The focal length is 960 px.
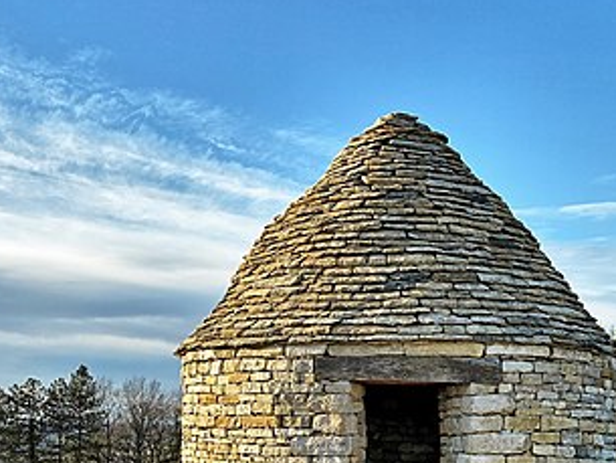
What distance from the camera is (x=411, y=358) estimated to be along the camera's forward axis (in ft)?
35.9

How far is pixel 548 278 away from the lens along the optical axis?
40.9ft

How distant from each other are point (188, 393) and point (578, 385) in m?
4.83

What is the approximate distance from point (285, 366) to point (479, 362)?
221 cm

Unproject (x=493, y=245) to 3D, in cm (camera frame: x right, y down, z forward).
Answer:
(234, 20, 1238)

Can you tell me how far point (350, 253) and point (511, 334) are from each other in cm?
222

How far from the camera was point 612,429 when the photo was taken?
11.8 m

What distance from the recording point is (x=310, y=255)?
479 inches

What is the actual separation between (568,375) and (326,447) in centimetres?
296

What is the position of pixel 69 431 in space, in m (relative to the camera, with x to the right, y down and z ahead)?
(-10.46, 8.78, 40.97)

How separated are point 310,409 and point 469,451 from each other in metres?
1.85

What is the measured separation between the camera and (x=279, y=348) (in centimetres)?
1120

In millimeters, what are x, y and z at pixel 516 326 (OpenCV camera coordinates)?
(2377, 1106, 11166)

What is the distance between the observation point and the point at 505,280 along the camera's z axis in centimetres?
1182

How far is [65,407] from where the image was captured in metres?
41.1

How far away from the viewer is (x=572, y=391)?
11.3 m

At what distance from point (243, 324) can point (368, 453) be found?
344 cm

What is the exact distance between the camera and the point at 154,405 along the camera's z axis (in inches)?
1989
